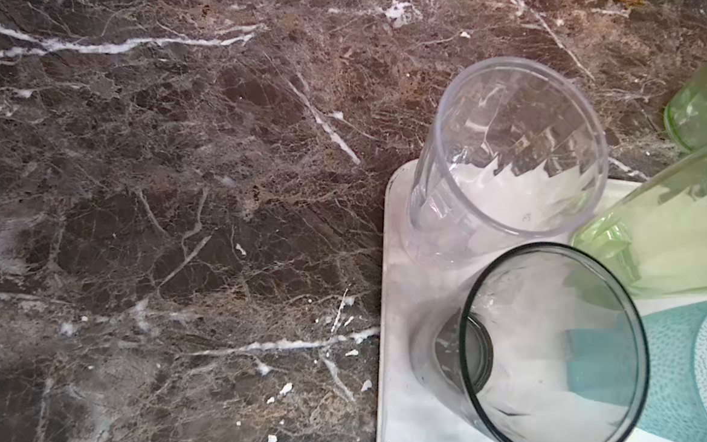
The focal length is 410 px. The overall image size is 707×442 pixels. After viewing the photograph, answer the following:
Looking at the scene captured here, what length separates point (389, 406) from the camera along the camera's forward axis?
27.4 cm

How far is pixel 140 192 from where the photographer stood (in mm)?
307

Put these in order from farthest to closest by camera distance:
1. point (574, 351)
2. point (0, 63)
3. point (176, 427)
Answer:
point (0, 63), point (176, 427), point (574, 351)

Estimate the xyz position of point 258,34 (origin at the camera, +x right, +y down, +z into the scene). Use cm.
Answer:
(-7.5, -14.1, 35.3)

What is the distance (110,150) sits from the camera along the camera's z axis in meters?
0.314

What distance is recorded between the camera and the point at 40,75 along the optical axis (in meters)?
0.326

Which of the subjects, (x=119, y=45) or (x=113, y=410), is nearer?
(x=113, y=410)

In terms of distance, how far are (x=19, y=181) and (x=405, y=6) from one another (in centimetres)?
32.4

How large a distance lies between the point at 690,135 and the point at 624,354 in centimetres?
29.5

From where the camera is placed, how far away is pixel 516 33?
14.99 inches

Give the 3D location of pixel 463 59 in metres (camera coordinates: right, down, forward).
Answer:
(0.101, -0.134, 0.366)

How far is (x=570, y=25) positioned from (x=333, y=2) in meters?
0.229

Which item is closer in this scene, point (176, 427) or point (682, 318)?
point (682, 318)

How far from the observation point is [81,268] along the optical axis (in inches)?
11.35

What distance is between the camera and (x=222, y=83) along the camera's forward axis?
33.7 centimetres

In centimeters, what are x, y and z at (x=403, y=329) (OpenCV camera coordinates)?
(3.8, 7.5, 29.0)

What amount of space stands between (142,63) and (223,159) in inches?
3.75

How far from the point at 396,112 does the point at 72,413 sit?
0.299 m

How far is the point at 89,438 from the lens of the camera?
259mm

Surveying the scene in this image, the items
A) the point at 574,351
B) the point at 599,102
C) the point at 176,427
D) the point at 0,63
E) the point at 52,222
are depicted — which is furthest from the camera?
the point at 599,102

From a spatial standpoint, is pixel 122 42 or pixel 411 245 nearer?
pixel 411 245

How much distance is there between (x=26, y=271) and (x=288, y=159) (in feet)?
0.604

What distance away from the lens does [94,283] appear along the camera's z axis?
0.939 feet
